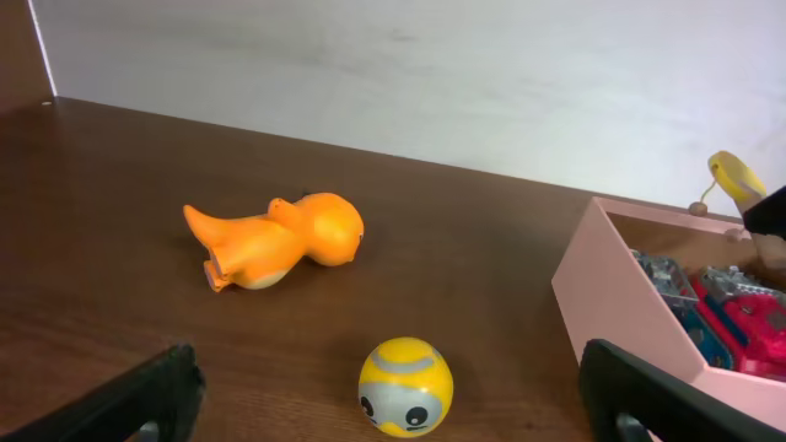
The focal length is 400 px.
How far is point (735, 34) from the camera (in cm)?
50.3
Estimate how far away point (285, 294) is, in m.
0.339
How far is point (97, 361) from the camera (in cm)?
26.0
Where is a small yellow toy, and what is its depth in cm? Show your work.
Position in the image: (405, 386)
Edges: (359, 387), (452, 387)
Size in the image = 452 - 359 = 93 px
Real size: about 5.5 cm
Distance = focal length * real size / size in the image = 400 * 5.5 / 93 = 23.7 cm
